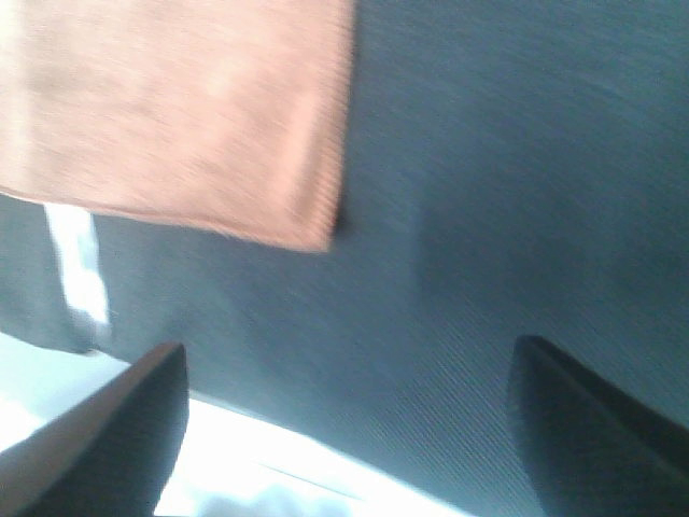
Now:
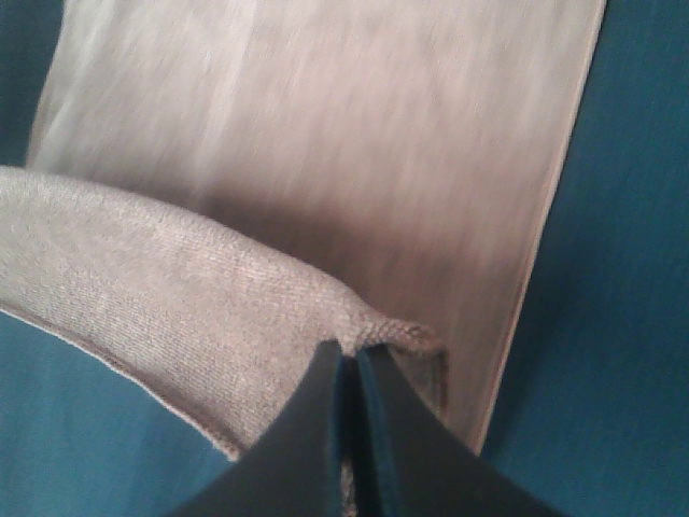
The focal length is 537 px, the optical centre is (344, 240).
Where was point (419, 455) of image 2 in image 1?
on the gripper
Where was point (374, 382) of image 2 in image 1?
on the gripper
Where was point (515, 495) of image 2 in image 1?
on the gripper
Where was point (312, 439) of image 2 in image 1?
on the gripper
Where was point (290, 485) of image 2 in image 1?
on the gripper
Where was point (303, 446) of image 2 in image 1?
on the gripper
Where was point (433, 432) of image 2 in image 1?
on the gripper
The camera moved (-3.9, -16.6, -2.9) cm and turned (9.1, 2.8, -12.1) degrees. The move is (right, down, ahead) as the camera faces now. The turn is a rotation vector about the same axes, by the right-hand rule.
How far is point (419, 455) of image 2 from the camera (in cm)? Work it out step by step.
Same point in image 1: it moves with the camera, so can't triangulate
Estimated depth: about 7.3 cm
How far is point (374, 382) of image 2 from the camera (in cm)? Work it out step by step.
Same point in image 1: it moves with the camera, so can't triangulate
Estimated depth: about 9.4 cm
